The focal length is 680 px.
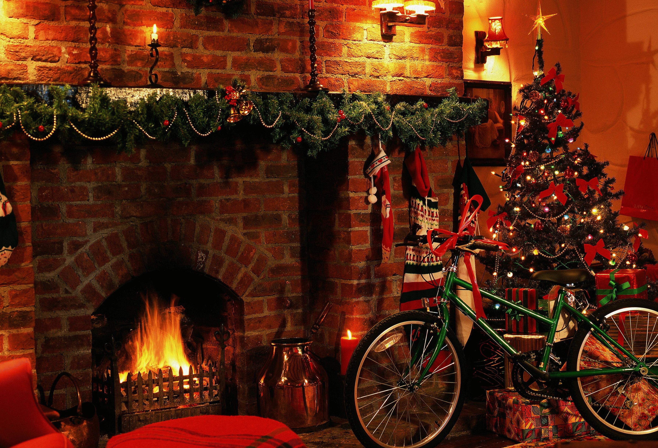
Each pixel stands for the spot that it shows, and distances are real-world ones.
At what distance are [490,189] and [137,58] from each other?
2729 mm

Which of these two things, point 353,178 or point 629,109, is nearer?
point 353,178

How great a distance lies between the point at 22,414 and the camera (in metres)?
2.12

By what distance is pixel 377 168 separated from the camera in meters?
3.29

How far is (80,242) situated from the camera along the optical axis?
3.05 m

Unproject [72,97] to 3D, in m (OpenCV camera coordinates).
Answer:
(-1.02, -0.50, 2.68)

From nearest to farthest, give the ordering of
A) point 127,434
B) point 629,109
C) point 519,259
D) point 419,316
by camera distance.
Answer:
point 127,434 < point 419,316 < point 519,259 < point 629,109

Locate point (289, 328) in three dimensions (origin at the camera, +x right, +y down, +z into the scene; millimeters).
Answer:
(-208, 549, 3551)

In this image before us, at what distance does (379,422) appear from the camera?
10.7 feet

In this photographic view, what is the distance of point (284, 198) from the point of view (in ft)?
11.5

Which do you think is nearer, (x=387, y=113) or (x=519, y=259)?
(x=387, y=113)

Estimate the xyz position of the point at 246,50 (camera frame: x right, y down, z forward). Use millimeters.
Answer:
(-394, -830, 3225)

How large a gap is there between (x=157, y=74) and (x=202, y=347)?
1.45 m

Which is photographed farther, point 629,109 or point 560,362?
point 629,109

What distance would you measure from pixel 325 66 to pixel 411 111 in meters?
0.48

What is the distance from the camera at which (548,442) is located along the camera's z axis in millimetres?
3135

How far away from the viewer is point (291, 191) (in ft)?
11.6

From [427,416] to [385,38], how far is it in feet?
6.35

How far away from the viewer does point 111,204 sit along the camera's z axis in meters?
3.10

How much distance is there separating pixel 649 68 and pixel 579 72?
571 millimetres

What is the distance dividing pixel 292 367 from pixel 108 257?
1003mm

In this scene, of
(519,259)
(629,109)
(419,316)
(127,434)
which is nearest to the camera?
(127,434)

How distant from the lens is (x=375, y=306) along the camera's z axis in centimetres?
345
